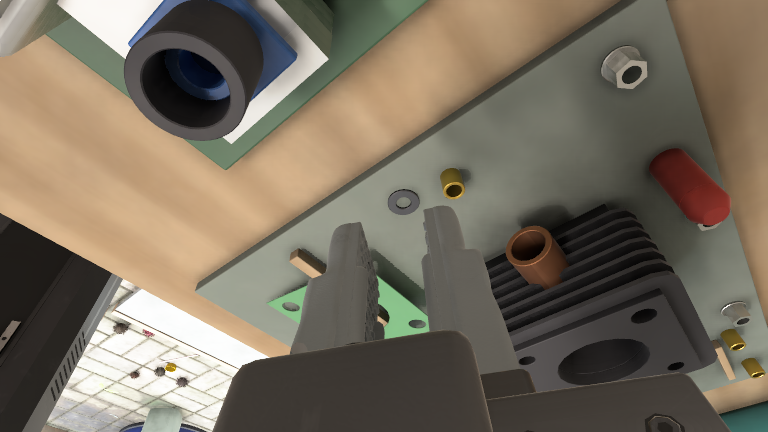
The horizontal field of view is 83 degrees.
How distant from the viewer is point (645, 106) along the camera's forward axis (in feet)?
0.735

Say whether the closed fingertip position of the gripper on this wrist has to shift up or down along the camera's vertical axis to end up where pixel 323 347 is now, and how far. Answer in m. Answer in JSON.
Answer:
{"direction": "down", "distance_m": 0.019}

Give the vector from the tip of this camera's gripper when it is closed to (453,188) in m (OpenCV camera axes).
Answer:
(0.034, -0.027, 0.089)

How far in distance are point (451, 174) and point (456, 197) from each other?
1.3 cm

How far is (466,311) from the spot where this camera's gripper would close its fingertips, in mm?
60

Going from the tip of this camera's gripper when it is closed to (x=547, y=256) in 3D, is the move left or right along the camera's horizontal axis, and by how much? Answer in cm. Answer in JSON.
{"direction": "right", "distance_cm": 8.2}

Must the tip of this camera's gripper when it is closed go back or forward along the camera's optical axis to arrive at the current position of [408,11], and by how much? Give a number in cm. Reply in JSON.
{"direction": "forward", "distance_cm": 2.7}

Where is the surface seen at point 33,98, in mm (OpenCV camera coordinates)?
(-176, -59, 219)

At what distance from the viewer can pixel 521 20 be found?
202 mm

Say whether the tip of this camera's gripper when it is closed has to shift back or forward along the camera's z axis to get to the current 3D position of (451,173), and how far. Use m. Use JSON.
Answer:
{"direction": "forward", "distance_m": 0.083}

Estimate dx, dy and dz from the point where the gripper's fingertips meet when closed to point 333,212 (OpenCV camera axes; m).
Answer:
(-0.036, -0.013, 0.106)

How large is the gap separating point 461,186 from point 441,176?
0.048 feet

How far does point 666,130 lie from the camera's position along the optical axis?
0.767 ft

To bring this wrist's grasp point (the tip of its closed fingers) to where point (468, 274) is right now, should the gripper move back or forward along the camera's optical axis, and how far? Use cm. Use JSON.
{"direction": "back", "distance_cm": 4.5}

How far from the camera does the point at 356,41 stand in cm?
19.2

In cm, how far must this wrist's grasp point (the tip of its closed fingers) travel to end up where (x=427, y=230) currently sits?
2.3

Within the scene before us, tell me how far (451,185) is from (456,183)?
15 mm

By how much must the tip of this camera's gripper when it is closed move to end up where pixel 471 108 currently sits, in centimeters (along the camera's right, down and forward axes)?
(3.9, -6.6, 6.5)

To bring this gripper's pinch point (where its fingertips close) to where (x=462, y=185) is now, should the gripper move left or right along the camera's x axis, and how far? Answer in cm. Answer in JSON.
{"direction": "right", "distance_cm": 3.7}

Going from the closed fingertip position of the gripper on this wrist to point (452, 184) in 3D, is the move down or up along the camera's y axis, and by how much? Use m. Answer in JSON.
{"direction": "up", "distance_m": 0.028}
